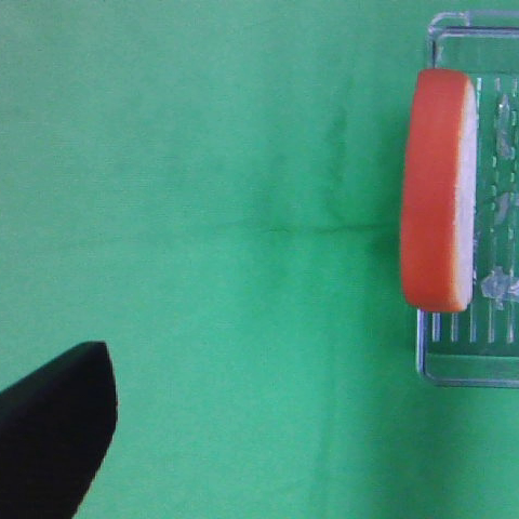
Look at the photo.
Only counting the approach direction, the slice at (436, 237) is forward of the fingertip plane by 3.2 in.
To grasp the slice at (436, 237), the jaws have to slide right.
